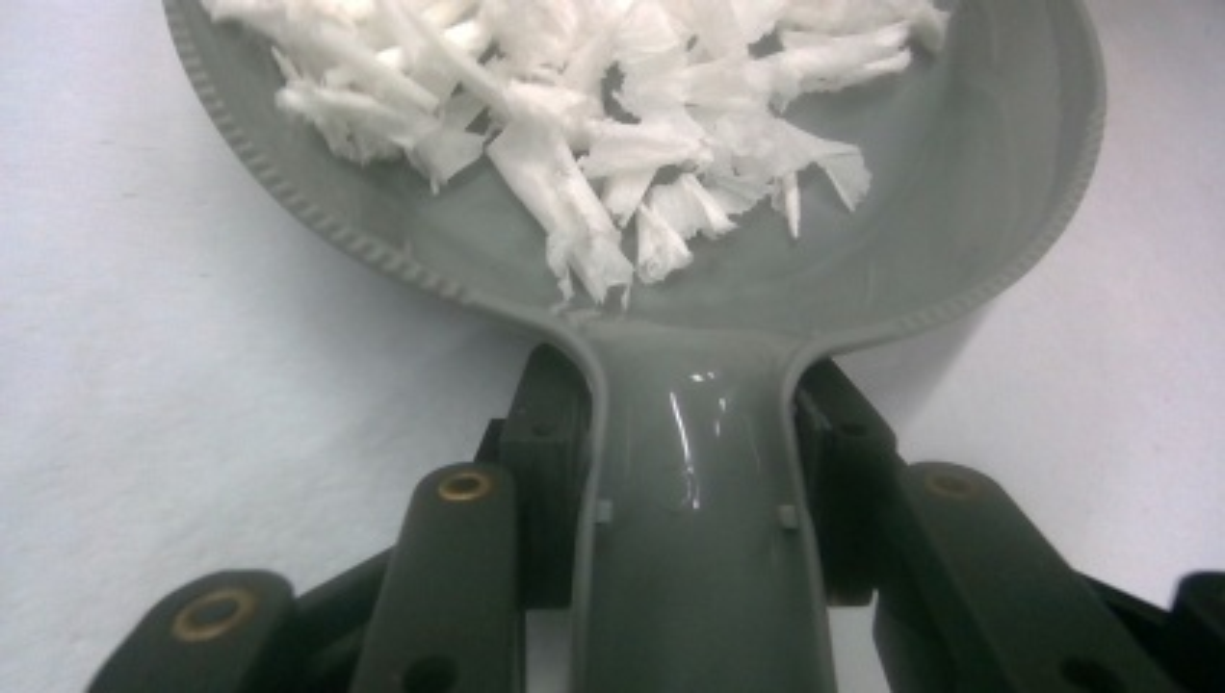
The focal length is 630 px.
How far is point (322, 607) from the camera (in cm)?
6.1
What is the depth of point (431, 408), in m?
0.110
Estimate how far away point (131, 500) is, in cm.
10.1
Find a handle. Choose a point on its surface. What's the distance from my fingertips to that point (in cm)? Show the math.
Where the fingertips would meet: pixel (666, 388), depth ≈ 11.4 cm
Handle: pixel (700, 593), depth ≈ 7.2 cm
Ahead = object depth - fingertip depth = 7.2 - 11.4 = -4.2 cm
Right of the fingertips ≈ 0.1 cm
Down from the fingertips ≈ 2.1 cm
Straight-line distance = sqrt(ahead^2 + right^2 + down^2) = sqrt((-4.2)^2 + 0.1^2 + 2.1^2) = 4.7 cm
